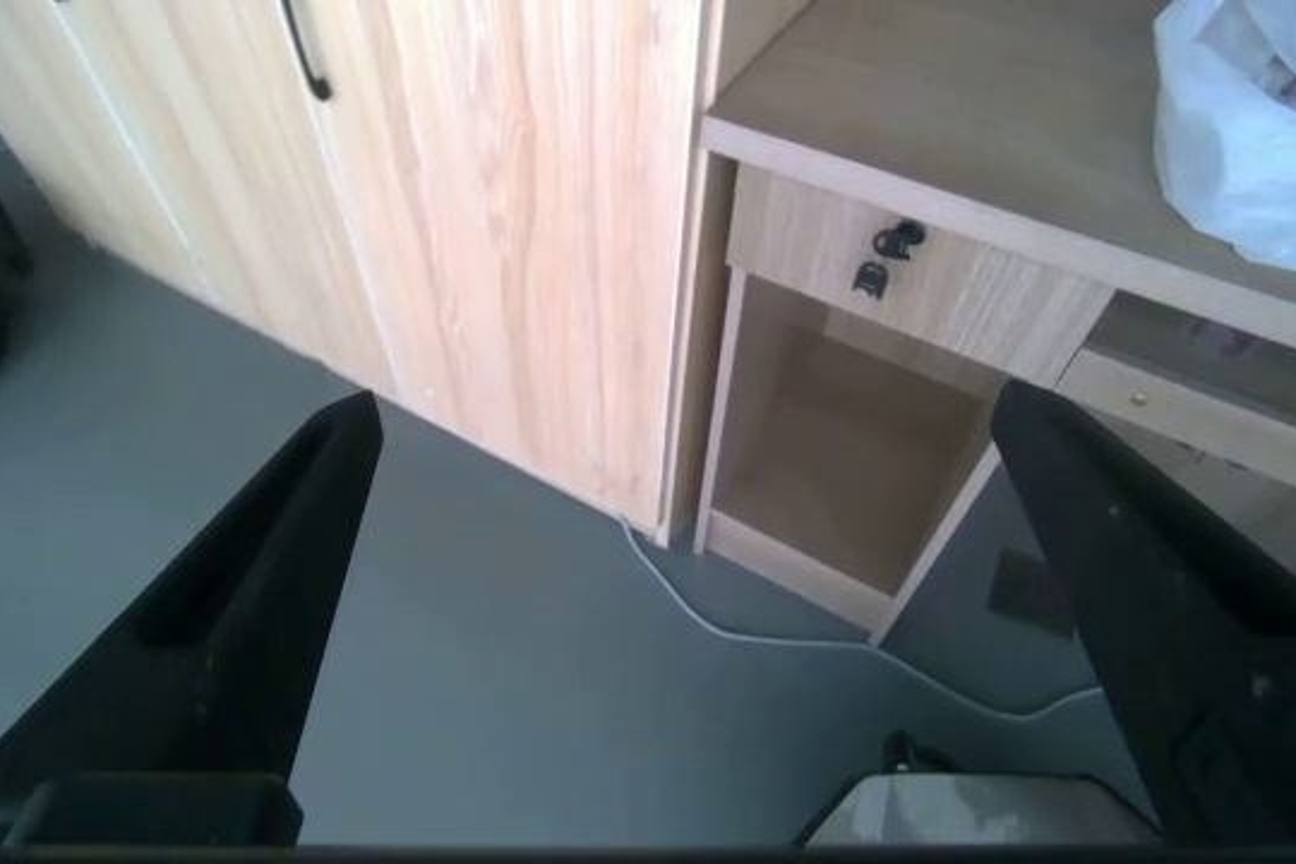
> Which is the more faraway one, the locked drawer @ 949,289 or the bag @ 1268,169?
The locked drawer
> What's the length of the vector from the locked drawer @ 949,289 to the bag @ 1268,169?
About 20.0 cm
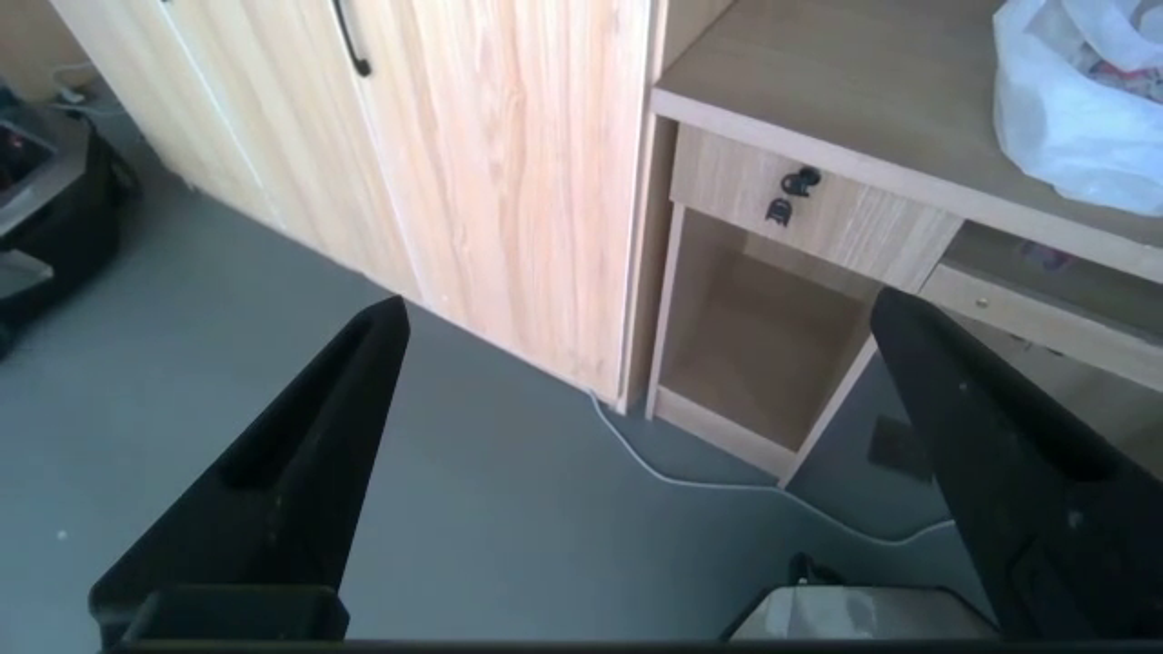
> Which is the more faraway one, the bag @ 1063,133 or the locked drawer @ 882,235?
The locked drawer
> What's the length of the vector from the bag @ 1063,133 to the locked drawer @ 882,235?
About 16.3 cm
